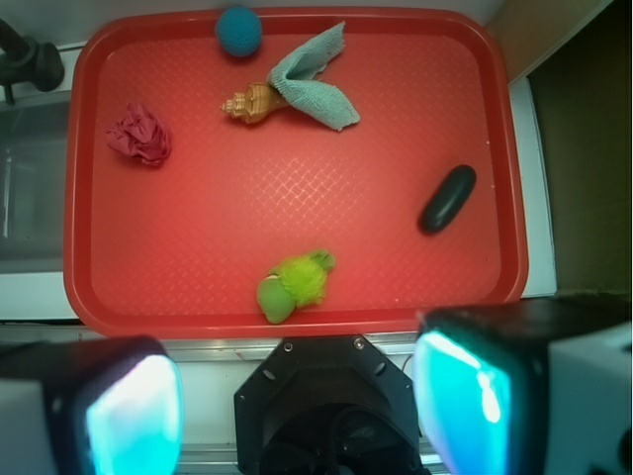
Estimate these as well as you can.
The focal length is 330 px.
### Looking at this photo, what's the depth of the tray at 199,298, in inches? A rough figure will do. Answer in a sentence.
From where the picture was taken, the tray at 199,298 is about 11 inches away.

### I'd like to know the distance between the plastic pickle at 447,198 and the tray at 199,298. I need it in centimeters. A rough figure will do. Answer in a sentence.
The actual distance between the plastic pickle at 447,198 and the tray at 199,298 is close to 23 centimeters.

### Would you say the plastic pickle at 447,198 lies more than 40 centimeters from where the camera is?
nope

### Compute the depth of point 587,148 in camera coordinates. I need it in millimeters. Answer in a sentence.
Point 587,148 has a depth from the camera of 255 millimeters.

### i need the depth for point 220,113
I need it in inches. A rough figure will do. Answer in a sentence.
Point 220,113 is at a depth of 12 inches.

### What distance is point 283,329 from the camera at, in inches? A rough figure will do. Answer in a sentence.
Looking through the camera, point 283,329 is about 10 inches away.

